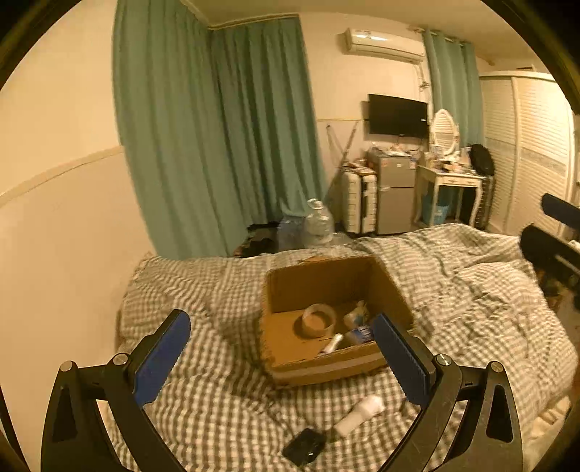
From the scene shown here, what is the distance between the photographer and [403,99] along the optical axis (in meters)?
1.70

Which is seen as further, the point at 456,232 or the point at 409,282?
the point at 456,232

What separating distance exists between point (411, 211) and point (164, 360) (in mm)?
2440

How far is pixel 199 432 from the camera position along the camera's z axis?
10.19 inches

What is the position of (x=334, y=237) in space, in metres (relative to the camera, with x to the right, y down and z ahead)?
(0.516, -0.106, 2.104)

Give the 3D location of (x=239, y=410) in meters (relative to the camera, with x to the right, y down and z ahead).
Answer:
(-0.075, 0.292, 0.321)

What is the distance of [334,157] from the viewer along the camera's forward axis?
2.19 meters

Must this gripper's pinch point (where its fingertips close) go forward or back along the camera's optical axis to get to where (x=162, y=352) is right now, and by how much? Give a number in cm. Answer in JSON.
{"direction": "back", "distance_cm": 5.5}

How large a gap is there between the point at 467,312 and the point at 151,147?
1460mm

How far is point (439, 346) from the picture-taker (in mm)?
381

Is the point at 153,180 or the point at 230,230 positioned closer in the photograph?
the point at 153,180

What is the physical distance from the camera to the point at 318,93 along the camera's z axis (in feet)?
6.14

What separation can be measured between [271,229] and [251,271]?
1.78 metres

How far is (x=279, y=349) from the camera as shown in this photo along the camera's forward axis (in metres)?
0.49

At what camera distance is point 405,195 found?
76.20 inches

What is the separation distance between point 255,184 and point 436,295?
2201mm

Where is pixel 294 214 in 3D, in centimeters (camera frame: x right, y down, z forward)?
(14.1, -35.5, 230.0)

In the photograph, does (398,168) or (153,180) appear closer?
(153,180)

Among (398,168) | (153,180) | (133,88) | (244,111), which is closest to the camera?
(133,88)

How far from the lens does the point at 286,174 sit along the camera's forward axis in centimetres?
222.0

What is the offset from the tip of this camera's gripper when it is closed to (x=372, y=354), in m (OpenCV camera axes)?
(0.161, 0.152, 0.210)

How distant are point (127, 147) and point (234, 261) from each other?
71.0 cm

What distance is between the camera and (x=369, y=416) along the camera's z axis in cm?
30.2

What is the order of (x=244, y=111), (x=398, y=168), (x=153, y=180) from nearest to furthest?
(x=153, y=180)
(x=398, y=168)
(x=244, y=111)

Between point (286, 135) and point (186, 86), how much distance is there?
1166 mm

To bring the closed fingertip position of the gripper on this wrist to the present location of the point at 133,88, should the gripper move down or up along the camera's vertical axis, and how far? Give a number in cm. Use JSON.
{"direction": "up", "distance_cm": 79.4}

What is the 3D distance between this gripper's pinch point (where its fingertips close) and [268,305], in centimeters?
39.9
